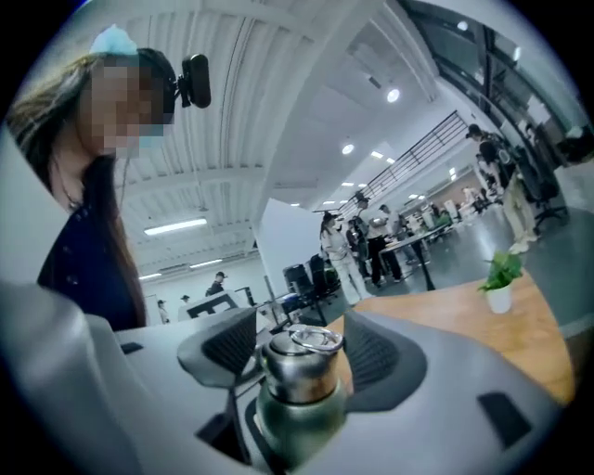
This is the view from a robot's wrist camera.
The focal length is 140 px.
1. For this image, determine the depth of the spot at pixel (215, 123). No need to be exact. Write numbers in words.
one hundred seventeen centimetres
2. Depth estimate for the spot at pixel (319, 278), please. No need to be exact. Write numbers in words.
three hundred thirty-three centimetres
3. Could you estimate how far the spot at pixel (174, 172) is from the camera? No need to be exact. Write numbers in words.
one hundred forty-four centimetres
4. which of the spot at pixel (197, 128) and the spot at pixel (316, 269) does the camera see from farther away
the spot at pixel (316, 269)
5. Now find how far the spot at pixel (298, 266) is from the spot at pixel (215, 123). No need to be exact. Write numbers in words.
three hundred two centimetres
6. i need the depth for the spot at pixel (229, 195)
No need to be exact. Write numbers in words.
two hundred thirty-nine centimetres
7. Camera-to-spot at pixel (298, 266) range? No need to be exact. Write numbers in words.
three hundred twenty-nine centimetres
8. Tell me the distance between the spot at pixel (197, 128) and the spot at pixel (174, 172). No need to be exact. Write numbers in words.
seventy-three centimetres
